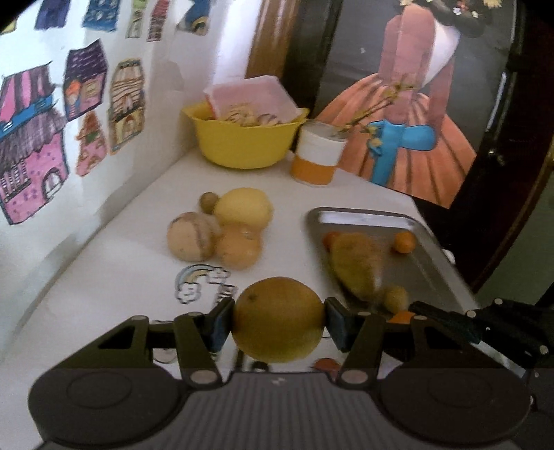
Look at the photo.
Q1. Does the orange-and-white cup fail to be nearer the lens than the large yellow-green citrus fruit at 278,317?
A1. yes

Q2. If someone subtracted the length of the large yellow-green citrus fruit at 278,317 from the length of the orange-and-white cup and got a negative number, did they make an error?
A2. yes

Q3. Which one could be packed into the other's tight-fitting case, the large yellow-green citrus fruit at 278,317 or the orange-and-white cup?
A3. the large yellow-green citrus fruit

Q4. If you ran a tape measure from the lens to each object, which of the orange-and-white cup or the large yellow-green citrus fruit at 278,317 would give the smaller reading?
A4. the large yellow-green citrus fruit

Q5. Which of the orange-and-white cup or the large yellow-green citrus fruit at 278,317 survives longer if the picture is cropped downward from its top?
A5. the large yellow-green citrus fruit

